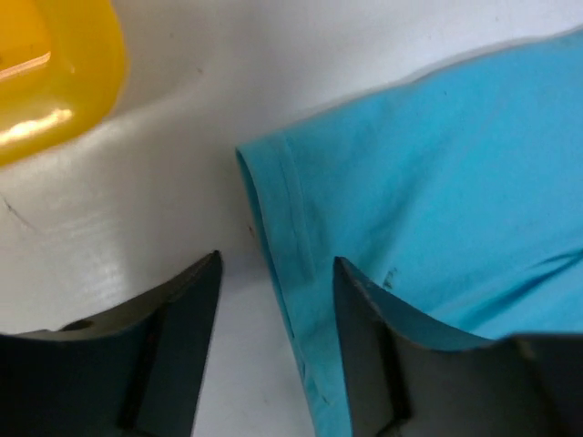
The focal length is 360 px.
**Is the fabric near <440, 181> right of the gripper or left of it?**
Aligning the TCP with the fabric near <440, 181> requires a shift to the right.

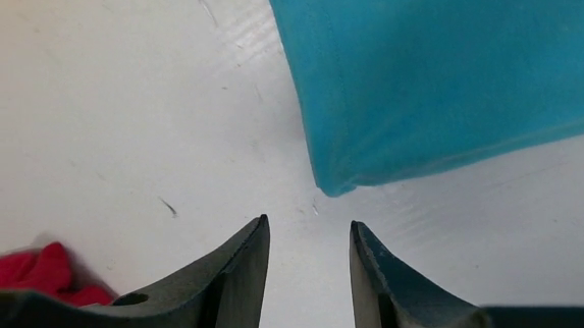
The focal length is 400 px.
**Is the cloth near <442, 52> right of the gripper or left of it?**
Aligning the TCP with the cloth near <442, 52> requires a shift to the right.

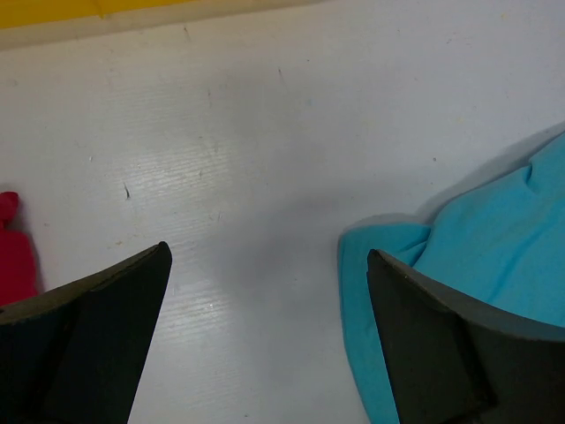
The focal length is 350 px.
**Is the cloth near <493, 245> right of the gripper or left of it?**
Aligning the TCP with the cloth near <493, 245> requires a shift to the right.

